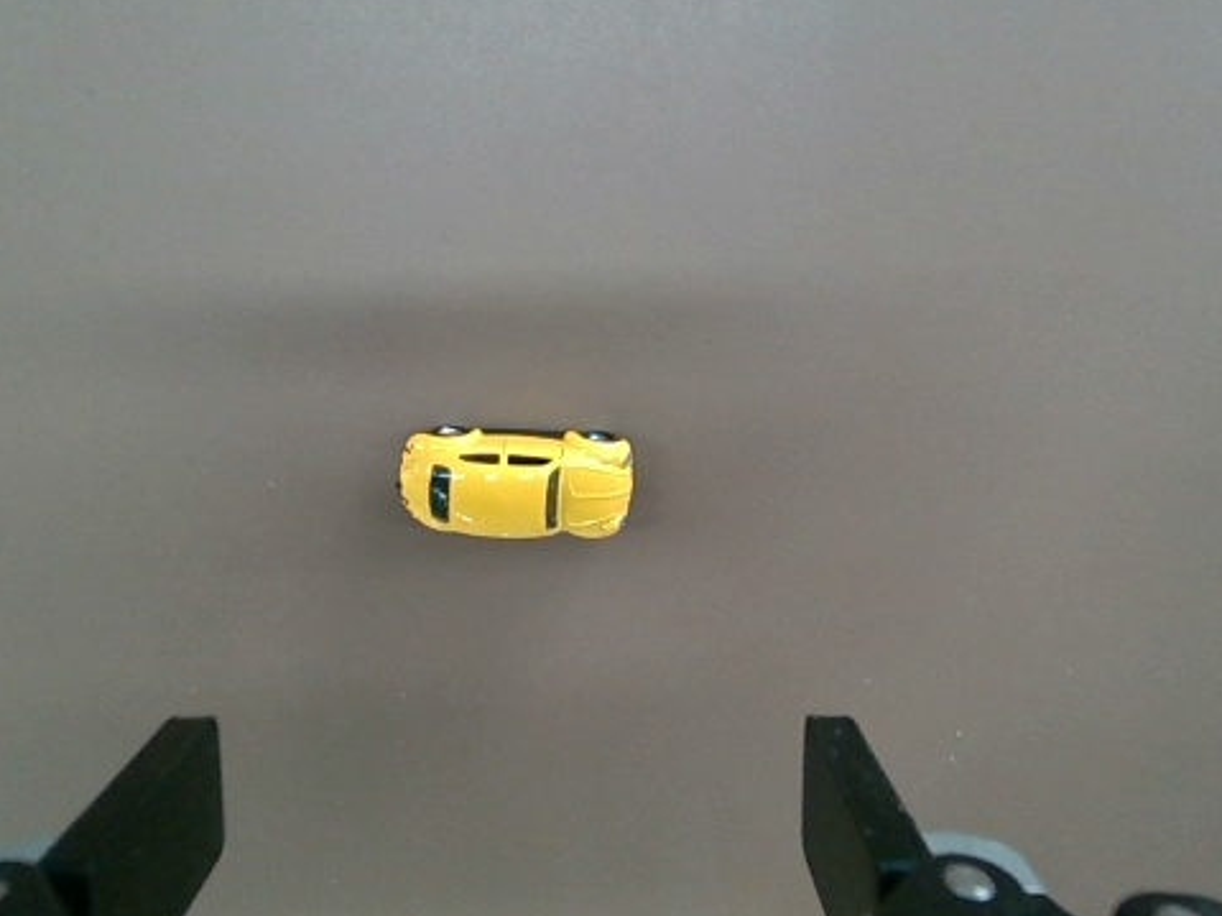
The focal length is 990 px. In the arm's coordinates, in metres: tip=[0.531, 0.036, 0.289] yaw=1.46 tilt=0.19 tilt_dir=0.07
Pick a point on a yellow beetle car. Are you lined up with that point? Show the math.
Yellow beetle car: pixel (470, 480)
Going straight down, the gripper lands at: (529, 324)
Gap right in the picture ≈ -0.027 m
Gap up in the picture ≈ -0.055 m
Picture right, in the arm's axes = (cos(yaw), sin(yaw)) = (cos(1.46), sin(1.46)) = (0.111, 0.994)
Picture up, in the arm's axes = (-sin(yaw), cos(yaw)) = (-0.994, 0.111)
Move = gap right * picture right + gap up * picture up = -0.027 * (0.111, 0.994) + (-0.055) * (-0.994, 0.111) = (0.052, -0.033) m
Target = tip + move = (0.531, 0.036) + (0.052, -0.033) = (0.583, 0.003) m
Length of the move = sqrt(0.052^2 + (-0.033)^2) = 0.062 m
Lined up (within 0.02 m)? 0.062 >= 0.02, so no
